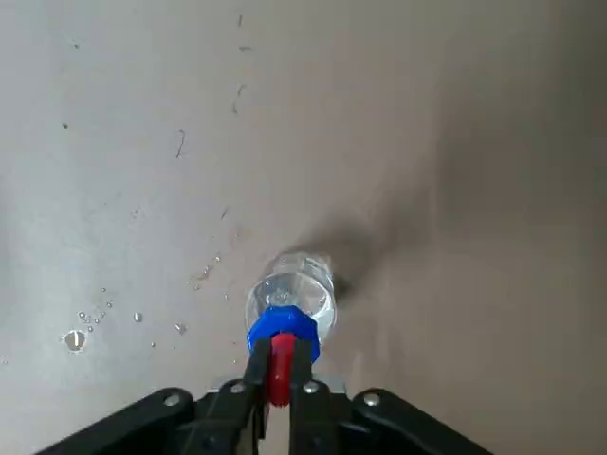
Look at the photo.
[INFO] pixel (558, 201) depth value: 26.8cm
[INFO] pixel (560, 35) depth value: 24.9cm
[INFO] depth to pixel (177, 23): 25.2cm
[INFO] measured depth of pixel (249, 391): 11.0cm
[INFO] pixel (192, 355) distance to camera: 29.4cm
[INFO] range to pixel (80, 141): 26.7cm
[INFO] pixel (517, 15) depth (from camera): 24.7cm
